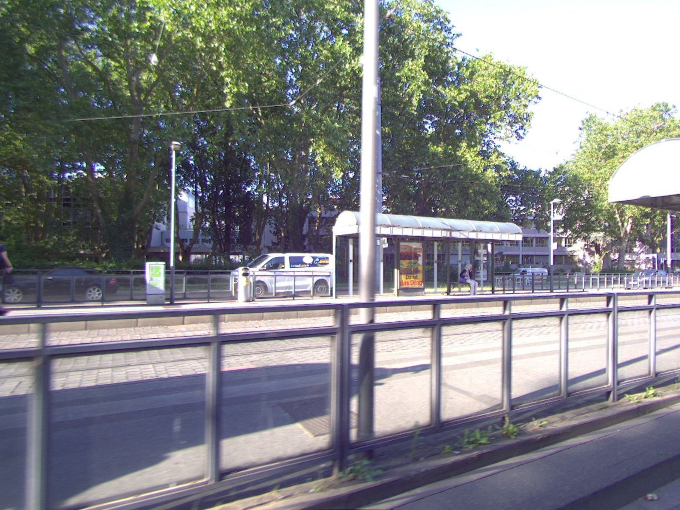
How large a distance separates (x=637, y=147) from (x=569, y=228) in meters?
54.4

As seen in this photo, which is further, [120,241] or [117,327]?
[120,241]

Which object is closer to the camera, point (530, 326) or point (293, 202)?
point (530, 326)

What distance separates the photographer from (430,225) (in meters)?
15.5

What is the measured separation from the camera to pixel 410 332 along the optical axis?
900 cm

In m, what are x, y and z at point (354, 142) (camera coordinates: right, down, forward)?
(0.09, -0.67, 2.60)

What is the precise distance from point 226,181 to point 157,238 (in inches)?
1755

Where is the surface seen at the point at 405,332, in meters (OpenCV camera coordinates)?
(1.42, 1.61, 9.04)

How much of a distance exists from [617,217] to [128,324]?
5727 cm

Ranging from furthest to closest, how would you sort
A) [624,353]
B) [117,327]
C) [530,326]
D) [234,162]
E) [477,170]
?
[234,162], [477,170], [530,326], [117,327], [624,353]

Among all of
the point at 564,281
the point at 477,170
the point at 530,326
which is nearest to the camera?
the point at 530,326

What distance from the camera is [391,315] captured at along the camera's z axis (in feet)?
38.6

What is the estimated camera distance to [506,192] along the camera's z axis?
4127cm

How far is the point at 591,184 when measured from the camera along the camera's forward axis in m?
48.5

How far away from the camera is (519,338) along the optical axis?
21.2ft

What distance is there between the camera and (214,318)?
421 inches

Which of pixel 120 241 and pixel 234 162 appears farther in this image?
pixel 234 162

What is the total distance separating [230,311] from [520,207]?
31.8m

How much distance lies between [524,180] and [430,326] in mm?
31187

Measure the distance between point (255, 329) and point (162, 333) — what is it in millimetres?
1875

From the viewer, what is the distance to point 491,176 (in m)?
33.7

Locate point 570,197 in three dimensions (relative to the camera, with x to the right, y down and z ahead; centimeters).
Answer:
(2800, -670, 4972)

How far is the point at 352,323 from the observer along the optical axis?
10273 millimetres
